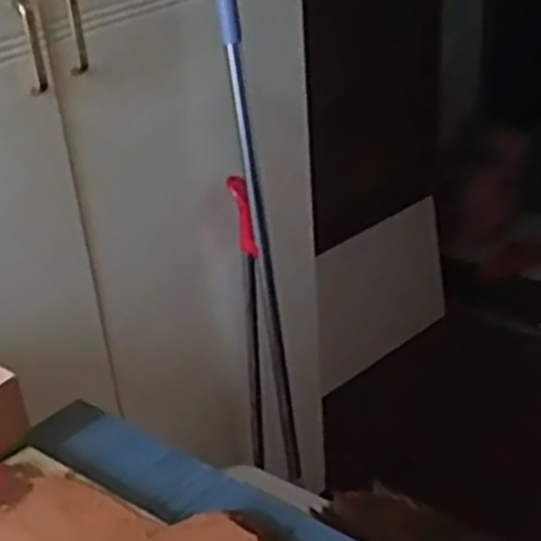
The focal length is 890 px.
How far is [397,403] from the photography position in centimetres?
248.5

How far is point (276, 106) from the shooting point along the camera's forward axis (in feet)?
4.933

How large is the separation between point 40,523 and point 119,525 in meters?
0.066

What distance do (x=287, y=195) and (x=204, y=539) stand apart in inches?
40.05

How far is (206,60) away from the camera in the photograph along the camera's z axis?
4.020ft

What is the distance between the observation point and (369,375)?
248.2 centimetres

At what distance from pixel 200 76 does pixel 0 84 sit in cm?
31.7

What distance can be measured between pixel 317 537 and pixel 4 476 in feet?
0.910

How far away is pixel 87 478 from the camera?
0.764 metres

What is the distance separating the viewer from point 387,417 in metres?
2.463

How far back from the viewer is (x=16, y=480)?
0.745 m

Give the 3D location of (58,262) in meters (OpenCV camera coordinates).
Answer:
(-0.268, -0.010, 1.115)

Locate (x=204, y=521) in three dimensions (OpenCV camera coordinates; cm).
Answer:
(-5.4, 20.6, 71.1)

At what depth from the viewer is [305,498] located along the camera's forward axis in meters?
1.312

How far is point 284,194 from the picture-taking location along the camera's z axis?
64.49 inches

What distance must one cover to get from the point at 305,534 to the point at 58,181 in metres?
0.588

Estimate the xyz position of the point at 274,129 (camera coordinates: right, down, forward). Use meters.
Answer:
(0.004, -0.235, 1.540)
